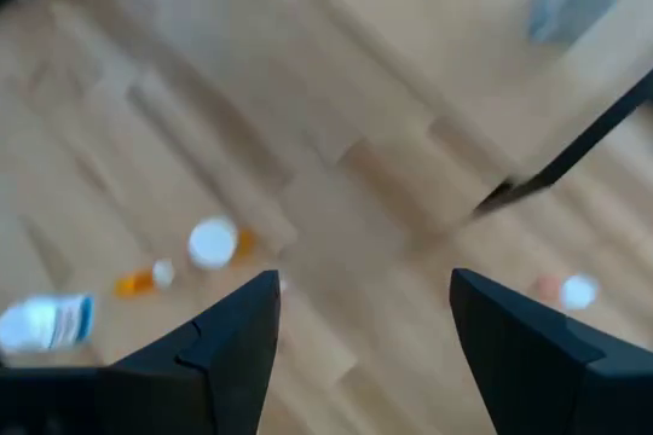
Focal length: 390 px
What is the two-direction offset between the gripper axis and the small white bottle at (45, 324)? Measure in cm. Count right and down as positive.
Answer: [-30.0, 17.8]
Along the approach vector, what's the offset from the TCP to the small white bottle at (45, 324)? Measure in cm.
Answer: 22.7
